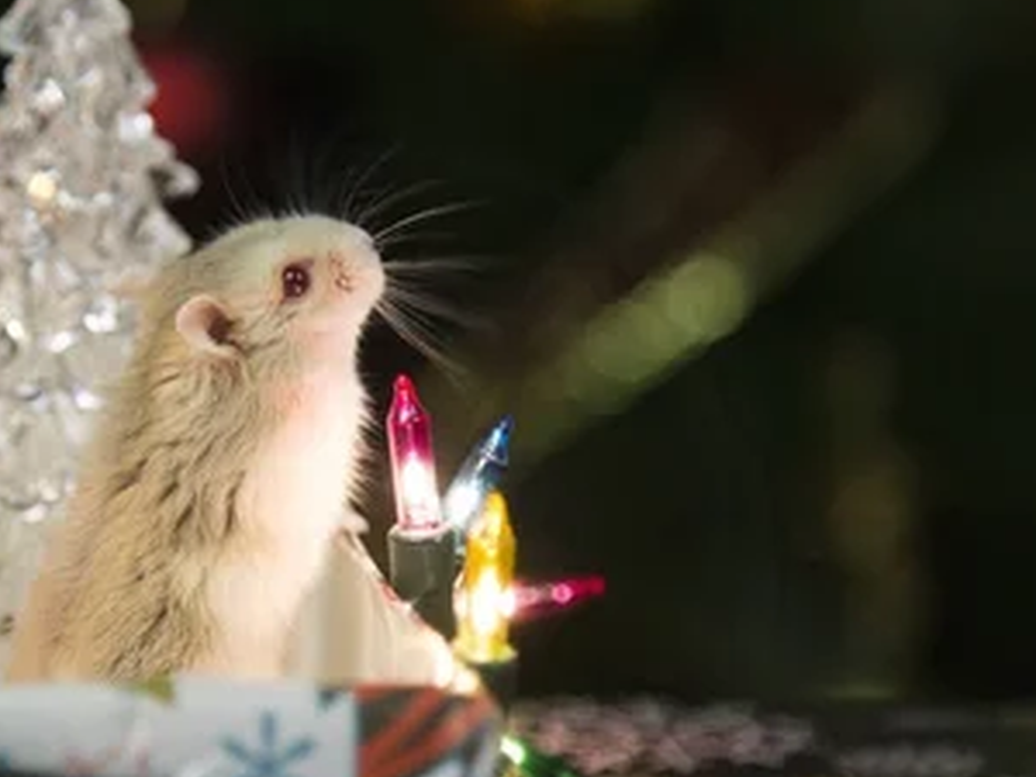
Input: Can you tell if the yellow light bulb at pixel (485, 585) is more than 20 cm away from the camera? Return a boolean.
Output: true
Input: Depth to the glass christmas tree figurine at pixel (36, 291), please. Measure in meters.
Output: I'd say 0.540 m.
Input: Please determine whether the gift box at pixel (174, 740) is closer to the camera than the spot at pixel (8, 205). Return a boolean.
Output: true
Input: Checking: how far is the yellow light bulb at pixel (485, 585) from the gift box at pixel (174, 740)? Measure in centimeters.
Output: My estimate is 4.3 cm.
